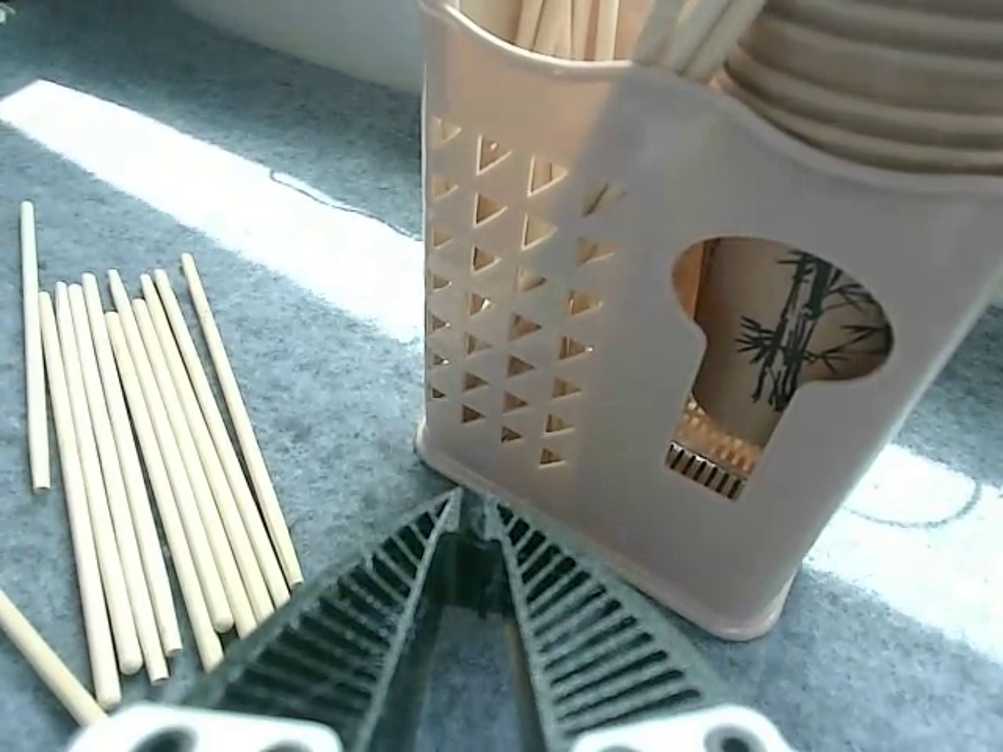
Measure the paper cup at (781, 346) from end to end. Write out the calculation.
Physical size ≈ 4.1 cm
Endpoints: (705, 334), (882, 362)
Size in pixels = √((882 - 705)² + (362 - 334)²) = 179 px
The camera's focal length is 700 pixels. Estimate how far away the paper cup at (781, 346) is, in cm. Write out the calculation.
Depth = focal length · physical size / size in pixels = 700 · 4.1 / 179 = 16.0 cm
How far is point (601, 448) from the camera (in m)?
0.209
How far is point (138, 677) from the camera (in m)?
0.193
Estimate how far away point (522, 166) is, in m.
0.169
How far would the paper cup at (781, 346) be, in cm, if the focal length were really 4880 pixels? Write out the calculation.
Depth = focal length · physical size / size in pixels = 4880 · 4.1 / 179 = 111.8 cm
